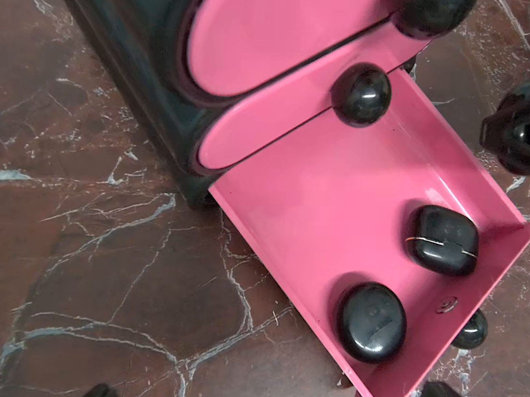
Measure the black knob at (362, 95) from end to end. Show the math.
Real size ≈ 2.8 cm
Opposite edges: (345, 72), (379, 118)
Size in pixels = √((379 − 345)² + (118 − 72)²) = 57 px
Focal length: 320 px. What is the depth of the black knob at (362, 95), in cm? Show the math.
Distance from the camera = focal length × real size / size in pixels = 320 × 2.8 / 57 = 15.7 cm
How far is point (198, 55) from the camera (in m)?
0.09
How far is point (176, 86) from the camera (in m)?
0.10
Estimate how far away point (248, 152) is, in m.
0.17
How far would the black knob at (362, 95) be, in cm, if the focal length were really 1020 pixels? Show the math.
Distance from the camera = focal length × real size / size in pixels = 1020 × 2.8 / 57 = 50.1 cm
